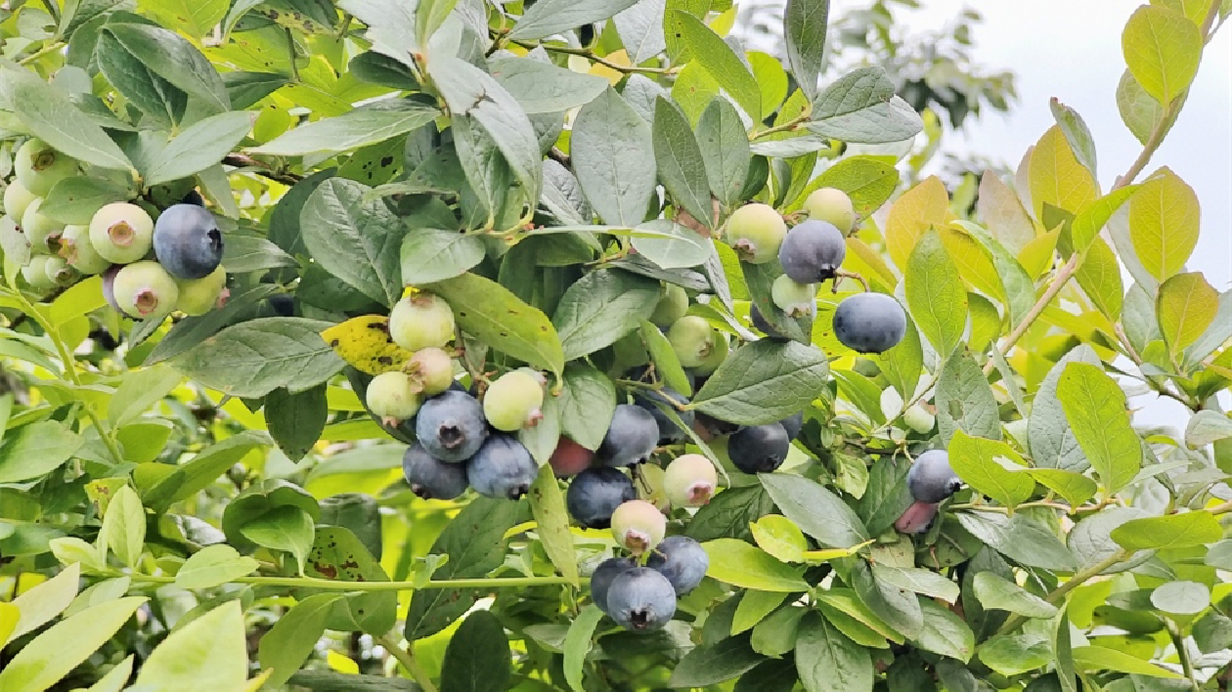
**Judging by the image, how wide do you think the yellow leaf located at [1164, 223] is? Use centimeters. Round it.**
2 cm

**What distance is there between the green stem located at [370, 585] and the blueberry cluster located at [812, 269]? Use centimeters. Round it.**
13 cm

**Next: overall length of the green leaf located at [351, 129]. Use centimeters. Round it.**
4 cm

**Could you tell me whether the ripe blue blueberry located at [870, 323] would fit into a gap 3.7 cm wide? Return a boolean.**
true

**How long is the green stem located at [370, 585] physically? Use centimeters. Round it.**
11 cm

**how far away is the yellow leaf located at [1164, 223] from the camera in this shot
Use centimeters. Round it.**
42 cm

